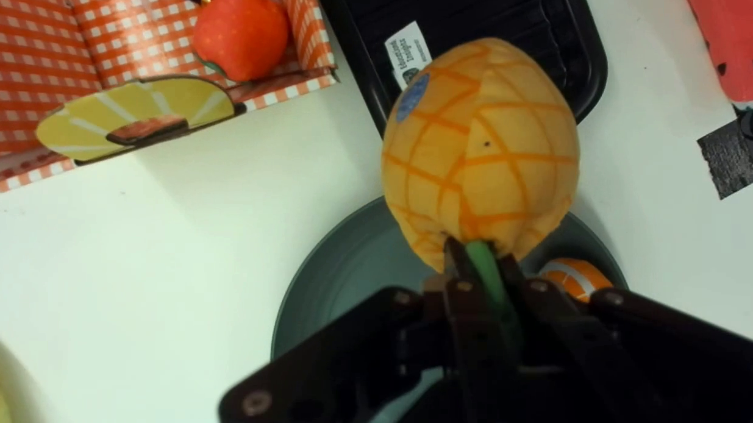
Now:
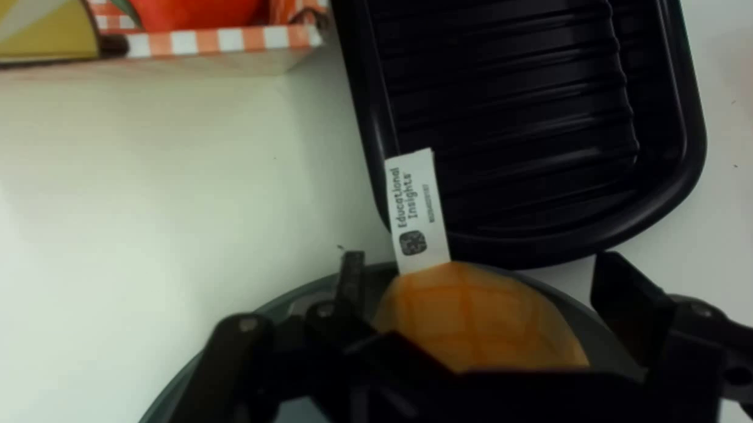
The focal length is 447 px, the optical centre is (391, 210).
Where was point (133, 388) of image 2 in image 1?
[270, 289]
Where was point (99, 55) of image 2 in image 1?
[234, 114]
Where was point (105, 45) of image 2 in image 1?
[236, 109]
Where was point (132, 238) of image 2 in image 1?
[247, 202]
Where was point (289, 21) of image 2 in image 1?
[316, 68]
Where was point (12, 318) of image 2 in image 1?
[193, 261]
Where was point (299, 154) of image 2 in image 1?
[334, 128]
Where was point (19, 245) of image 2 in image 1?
[185, 219]
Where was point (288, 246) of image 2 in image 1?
[340, 188]
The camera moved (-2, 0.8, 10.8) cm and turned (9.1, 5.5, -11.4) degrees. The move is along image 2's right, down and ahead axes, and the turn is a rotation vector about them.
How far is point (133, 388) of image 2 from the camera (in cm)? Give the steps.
Match in image 1: (270, 289)
Lens distortion: small
With the camera's turn undone = (270, 289) rotated by (-9.1, -5.5, 11.4) degrees = (195, 336)
Parallax in x = 195 - 133 = 62 px
Pixels from centre = 195 - 391 = -196 px
Depth = (focal length × move right - pixels from centre × move ahead) / parallax = (447 × (-2) - (-196) × 10.8) / 62 = (-894 - (-2116.8)) / 62 = 1222.8 / 62 = 19.7 cm
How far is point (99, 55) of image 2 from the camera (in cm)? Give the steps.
Match in image 1: (234, 114)
Lens distortion: small
With the camera's turn undone = (234, 114) rotated by (-9.1, -5.5, 11.4) degrees = (205, 150)
Parallax in x = 205 - 99 = 106 px
Pixels from centre = 205 - 391 = -186 px
Depth = (focal length × move right - pixels from centre × move ahead) / parallax = (447 × (-2) - (-186) × 10.8) / 106 = (-894 - (-2008.8)) / 106 = 1114.8 / 106 = 10.5 cm
